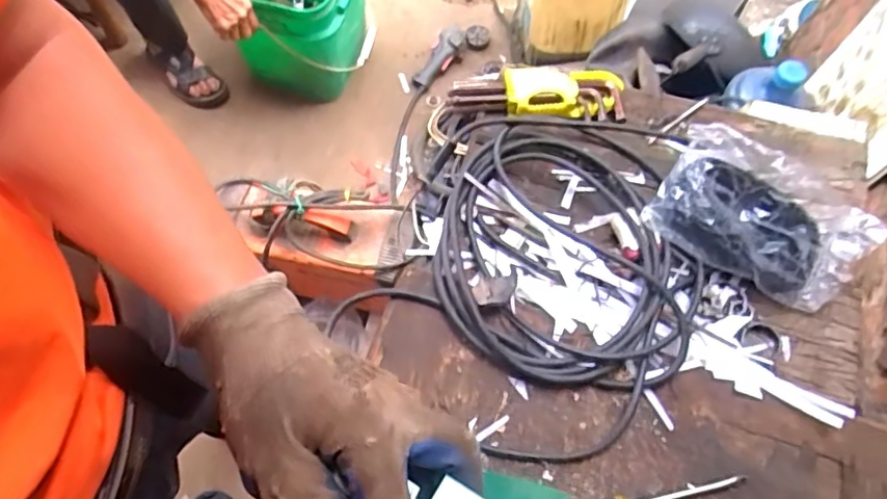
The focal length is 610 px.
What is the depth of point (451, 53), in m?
1.620
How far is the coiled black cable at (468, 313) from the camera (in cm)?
53.4
